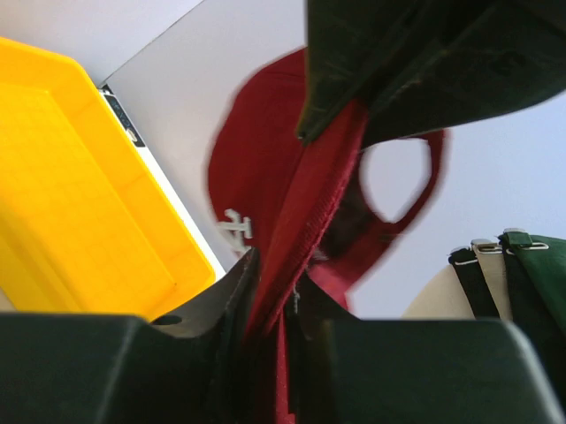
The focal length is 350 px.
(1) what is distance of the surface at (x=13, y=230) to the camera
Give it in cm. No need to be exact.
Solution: Its depth is about 28cm.
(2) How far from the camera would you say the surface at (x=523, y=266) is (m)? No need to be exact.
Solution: That's 0.30m.
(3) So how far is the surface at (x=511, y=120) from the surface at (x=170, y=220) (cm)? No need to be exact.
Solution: roughly 58cm
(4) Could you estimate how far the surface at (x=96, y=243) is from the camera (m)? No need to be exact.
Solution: Roughly 0.43m from the viewpoint.
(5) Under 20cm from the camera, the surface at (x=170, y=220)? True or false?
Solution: false
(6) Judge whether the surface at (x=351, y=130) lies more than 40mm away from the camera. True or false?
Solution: true
